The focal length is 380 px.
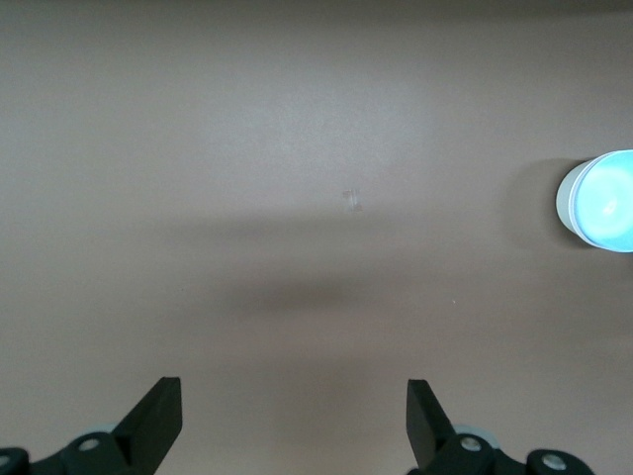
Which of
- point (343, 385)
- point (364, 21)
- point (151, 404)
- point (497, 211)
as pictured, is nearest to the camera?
point (151, 404)

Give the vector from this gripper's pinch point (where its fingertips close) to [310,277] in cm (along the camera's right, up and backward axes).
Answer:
(-0.3, 1.4, -35.5)

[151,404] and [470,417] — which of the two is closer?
[151,404]

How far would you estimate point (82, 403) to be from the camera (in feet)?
1.78

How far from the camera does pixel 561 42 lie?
475 mm

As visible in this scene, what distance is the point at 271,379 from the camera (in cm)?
54.5

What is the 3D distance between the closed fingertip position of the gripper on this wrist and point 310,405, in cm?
42.6

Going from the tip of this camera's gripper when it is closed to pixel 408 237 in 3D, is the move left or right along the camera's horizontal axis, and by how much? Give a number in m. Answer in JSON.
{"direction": "right", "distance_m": 0.130}

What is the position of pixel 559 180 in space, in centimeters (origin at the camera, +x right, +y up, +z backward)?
(31.9, 8.1, -50.6)

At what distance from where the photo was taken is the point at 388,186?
50.0cm

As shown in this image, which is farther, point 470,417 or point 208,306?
point 470,417

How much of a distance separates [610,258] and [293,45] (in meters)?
0.51

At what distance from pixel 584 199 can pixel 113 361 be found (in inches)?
26.54

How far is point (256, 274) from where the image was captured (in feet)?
1.69

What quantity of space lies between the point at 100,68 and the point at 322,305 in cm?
40.9

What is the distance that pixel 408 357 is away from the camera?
544 mm

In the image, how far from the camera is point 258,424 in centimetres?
55.7

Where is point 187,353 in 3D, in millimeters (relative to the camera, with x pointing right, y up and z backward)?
(-185, -156, -534)

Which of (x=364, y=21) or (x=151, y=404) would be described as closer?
(x=151, y=404)

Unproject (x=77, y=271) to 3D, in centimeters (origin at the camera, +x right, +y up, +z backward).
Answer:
(-32.4, -4.0, -50.8)

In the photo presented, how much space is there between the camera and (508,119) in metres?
0.49

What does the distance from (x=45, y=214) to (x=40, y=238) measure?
3.4 cm

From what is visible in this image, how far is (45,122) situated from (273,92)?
0.942 feet

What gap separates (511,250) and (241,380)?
1.367 ft

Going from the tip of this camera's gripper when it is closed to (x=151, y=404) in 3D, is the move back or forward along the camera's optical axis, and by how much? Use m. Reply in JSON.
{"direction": "back", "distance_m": 0.038}

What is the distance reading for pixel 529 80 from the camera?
0.48 meters

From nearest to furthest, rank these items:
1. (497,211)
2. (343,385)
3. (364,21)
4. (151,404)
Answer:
(151,404) → (364,21) → (497,211) → (343,385)
